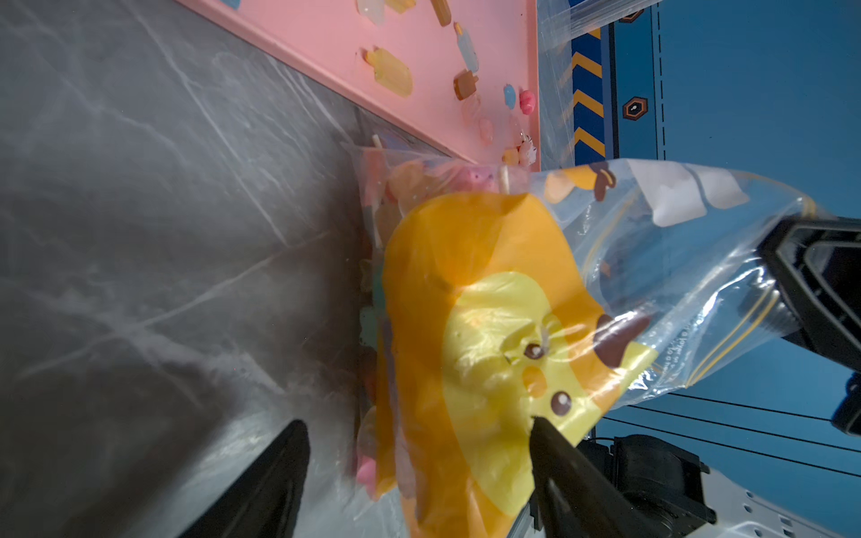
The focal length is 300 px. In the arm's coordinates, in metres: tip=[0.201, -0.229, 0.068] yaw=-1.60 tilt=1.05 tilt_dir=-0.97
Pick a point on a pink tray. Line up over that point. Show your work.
Pink tray: pixel (318, 34)
Spot straight below the gripper: (317, 399)
Gap right in the picture: about -0.006 m
Gap up in the picture: about 0.144 m
Picture right, in the arm's axes = (cos(yaw), sin(yaw)) = (cos(-1.60), sin(-1.60)) = (-0.029, -1.000)
Picture up, in the arm's axes = (-sin(yaw), cos(yaw)) = (1.000, -0.029)
Move = gap right * picture right + gap up * picture up = -0.006 * (-0.029, -1.000) + 0.144 * (1.000, -0.029) = (0.144, 0.002) m
Target = tip + move = (0.201, -0.229) + (0.144, 0.002) = (0.345, -0.227) m
Length of the move = sqrt(0.144^2 + 0.002^2) = 0.144 m
Lined up before moving (within 0.02 m)? 0.144 >= 0.02, so no
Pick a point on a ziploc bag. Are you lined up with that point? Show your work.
Ziploc bag: pixel (563, 286)
Spot straight below the gripper: (317, 399)
Gap right in the picture: about 0.038 m
Gap up in the picture: about 0.043 m
Picture right, in the arm's axes = (cos(yaw), sin(yaw)) = (cos(-1.60), sin(-1.60)) = (-0.029, -1.000)
Picture up, in the arm's axes = (-sin(yaw), cos(yaw)) = (1.000, -0.029)
Move = gap right * picture right + gap up * picture up = 0.038 * (-0.029, -1.000) + 0.043 * (1.000, -0.029) = (0.042, -0.039) m
Target = tip + move = (0.201, -0.229) + (0.042, -0.039) = (0.243, -0.268) m
Length of the move = sqrt(0.042^2 + (-0.039)^2) = 0.057 m
Lined up (within 0.02 m)? 0.057 >= 0.02, so no
